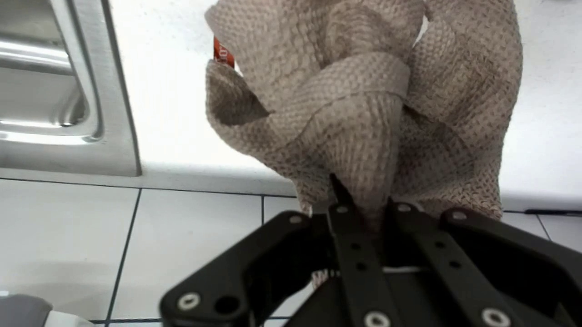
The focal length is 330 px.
Give me the depth of the cloth at (354, 104). Answer: I'd estimate 12.3 cm.
What distance separates the cloth at (354, 104) from the spot at (470, 127)? Answer: Somewhere around 5.8 cm.
How far is the spot at (292, 83) from me, looking through this camera? Answer: I'd estimate 14.2 cm.
